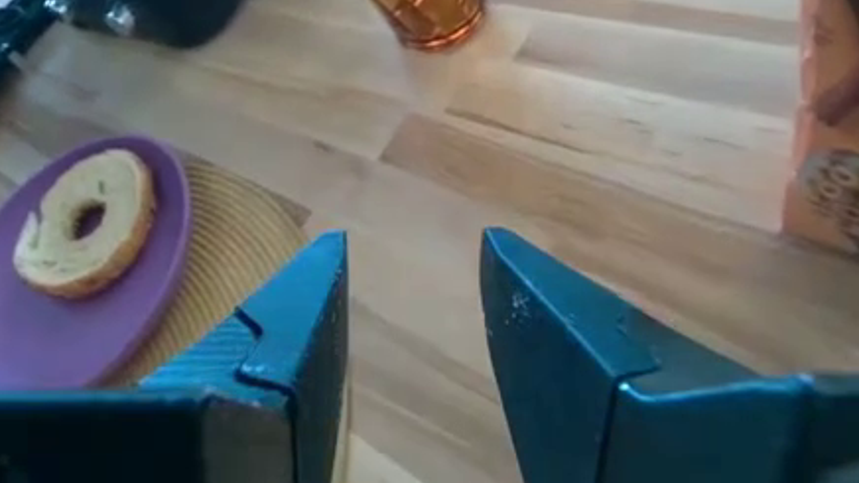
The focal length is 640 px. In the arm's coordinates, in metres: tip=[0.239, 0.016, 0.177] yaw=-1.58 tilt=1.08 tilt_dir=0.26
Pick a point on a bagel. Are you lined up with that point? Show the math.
Bagel: at (69, 263)
Where the gripper would land, going straight down: (606, 469)
Offset right in the image ≈ -0.295 m
Offset up in the image ≈ 0.137 m
Image right, in the arm's axes = (cos(yaw), sin(yaw)) = (cos(-1.58), sin(-1.58)) = (-0.009, -1.000)
Image up, in the arm's axes = (-sin(yaw), cos(yaw)) = (1.000, -0.009)
Move = offset right × image right + offset up × image up = -0.295 × (-0.009, -1.000) + 0.137 × (1.000, -0.009) = (0.140, 0.294) m
Goal = tip + move = (0.239, 0.016) + (0.140, 0.294) = (0.379, 0.310) m
Distance to move = √(0.140² + 0.294²) = 0.326 m
Lined up (within 0.02 m)? 0.326 ≥ 0.02, so no
